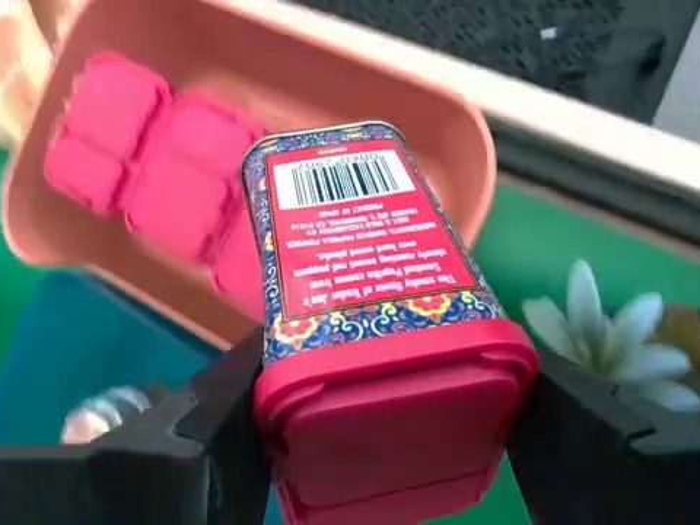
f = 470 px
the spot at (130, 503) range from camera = 4cm.
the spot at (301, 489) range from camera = 8cm.
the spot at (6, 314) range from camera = 31cm.
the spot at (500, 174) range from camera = 24cm.
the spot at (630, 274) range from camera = 23cm.
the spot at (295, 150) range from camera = 10cm.
